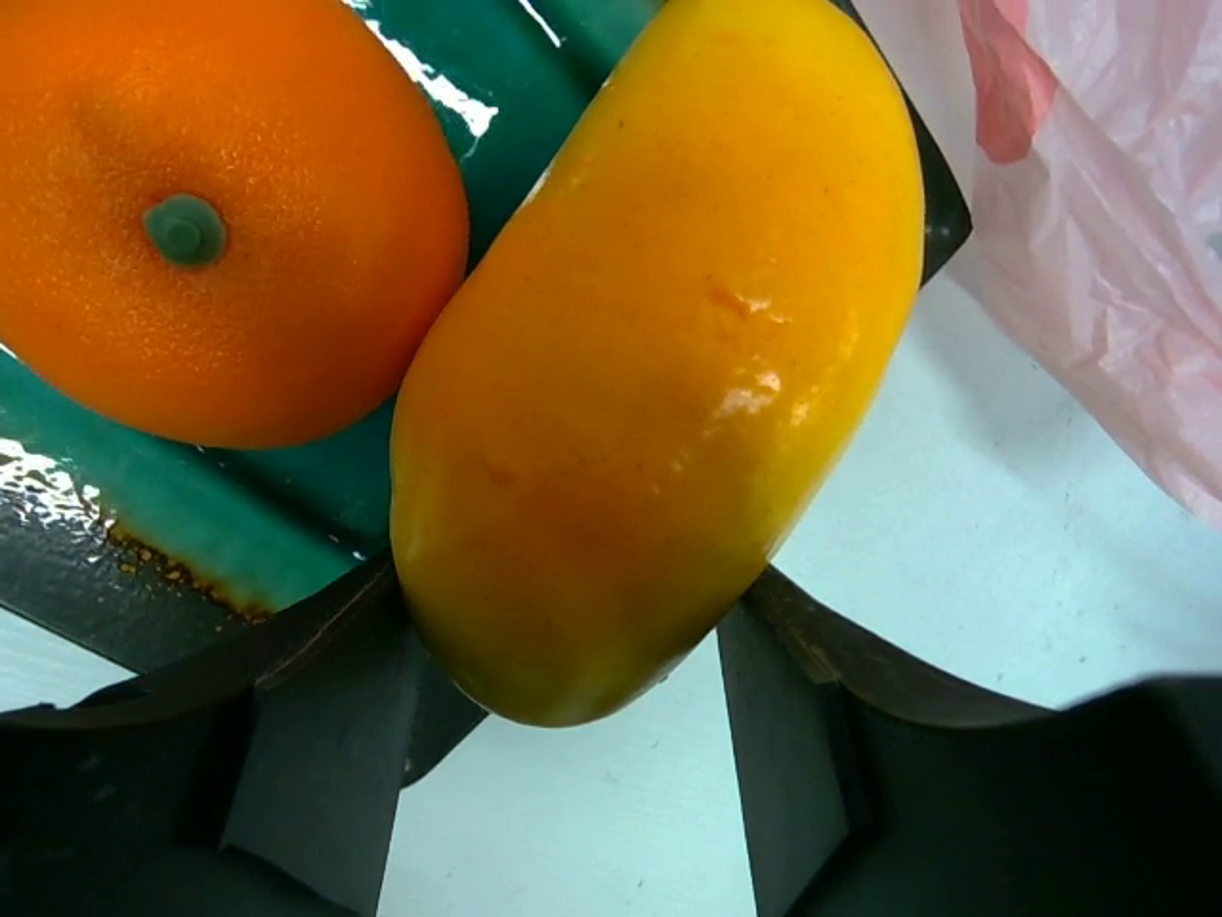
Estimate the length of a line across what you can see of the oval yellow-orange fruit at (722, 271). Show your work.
Actual span ≈ 11.0 cm
Edges: (444, 663), (877, 55)
Apparent span = √((877 − 444)² + (663 − 55)²) = 746 px
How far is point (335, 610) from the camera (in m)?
0.104
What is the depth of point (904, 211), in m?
0.102
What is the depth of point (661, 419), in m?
0.094
